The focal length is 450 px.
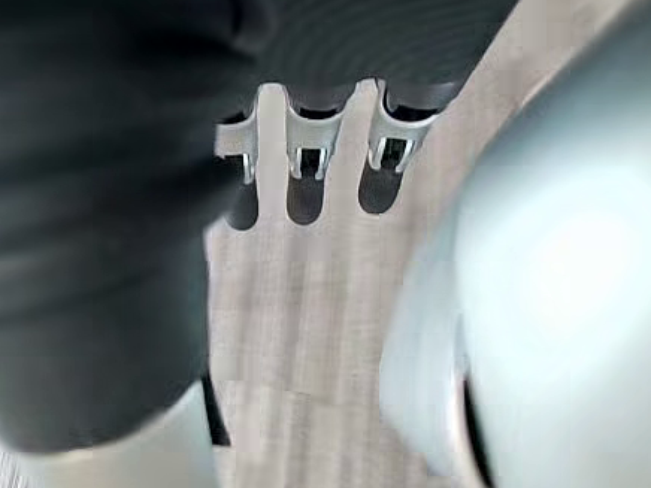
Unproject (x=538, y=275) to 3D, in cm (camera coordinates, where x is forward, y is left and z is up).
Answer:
(10.1, -4.4, -0.7)

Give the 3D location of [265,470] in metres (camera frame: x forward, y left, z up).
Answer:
(0.616, 0.084, -0.316)

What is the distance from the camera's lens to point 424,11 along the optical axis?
0.08m

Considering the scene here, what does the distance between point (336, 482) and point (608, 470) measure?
0.55 m

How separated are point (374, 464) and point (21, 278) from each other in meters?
0.60

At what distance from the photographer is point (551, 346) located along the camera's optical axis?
3.86 inches

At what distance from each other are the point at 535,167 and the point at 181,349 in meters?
0.08

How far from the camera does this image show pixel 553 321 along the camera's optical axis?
9.8 cm

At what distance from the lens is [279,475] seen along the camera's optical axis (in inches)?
23.89

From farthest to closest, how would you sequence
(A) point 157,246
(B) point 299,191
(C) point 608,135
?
(B) point 299,191
(C) point 608,135
(A) point 157,246

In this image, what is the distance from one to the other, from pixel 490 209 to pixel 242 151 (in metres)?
0.08

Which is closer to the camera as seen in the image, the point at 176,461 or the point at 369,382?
the point at 176,461

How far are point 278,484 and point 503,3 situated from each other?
25.33 inches

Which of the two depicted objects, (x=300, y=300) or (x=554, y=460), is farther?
(x=300, y=300)

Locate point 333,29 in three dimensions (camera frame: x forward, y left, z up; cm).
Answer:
(8.1, -0.1, 3.8)

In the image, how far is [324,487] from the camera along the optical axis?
582mm

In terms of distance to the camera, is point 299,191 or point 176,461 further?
point 299,191

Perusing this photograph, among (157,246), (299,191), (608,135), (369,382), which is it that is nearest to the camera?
(157,246)

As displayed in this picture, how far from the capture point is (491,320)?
0.352ft

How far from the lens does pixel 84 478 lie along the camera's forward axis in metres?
0.05

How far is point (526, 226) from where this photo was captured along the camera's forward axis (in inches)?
4.04

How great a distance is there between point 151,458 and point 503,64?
0.66 metres

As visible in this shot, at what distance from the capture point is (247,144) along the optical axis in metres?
0.15
